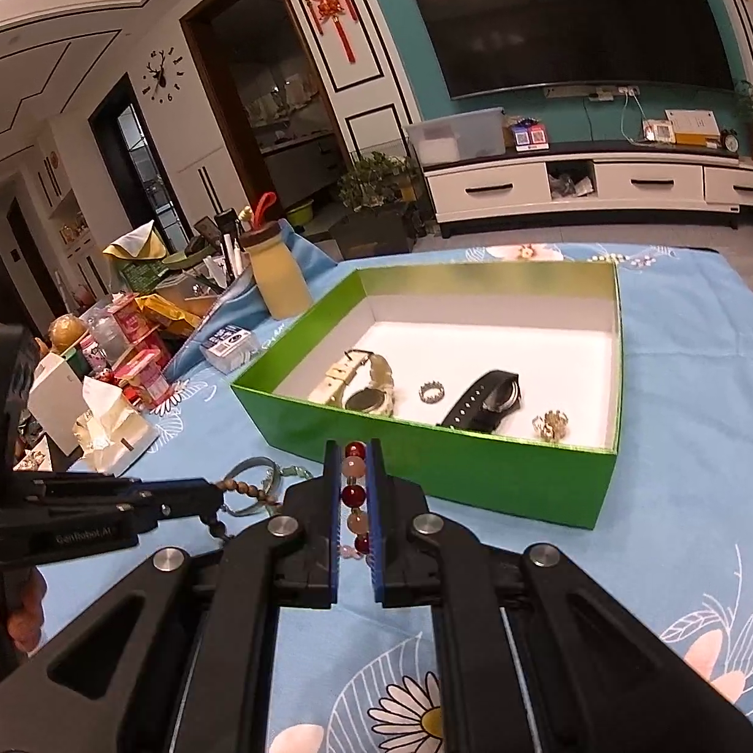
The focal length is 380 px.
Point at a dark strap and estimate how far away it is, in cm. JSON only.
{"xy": [469, 414], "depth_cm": 23.8}
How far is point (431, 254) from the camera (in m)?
0.56
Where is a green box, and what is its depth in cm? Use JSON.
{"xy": [561, 308], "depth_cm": 31.0}
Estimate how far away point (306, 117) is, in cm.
354.8
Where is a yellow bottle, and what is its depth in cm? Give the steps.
Position in the image: (278, 275)
Opposite edges: (255, 280), (296, 262)
Size in the image = √((296 − 255)² + (280 − 262)²) = 45 px
True size ≈ 6.4 cm
Distance = focal length × true size ÷ size in the image = 380 × 6.4 ÷ 45 = 54.0 cm
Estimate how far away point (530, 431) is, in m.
0.25
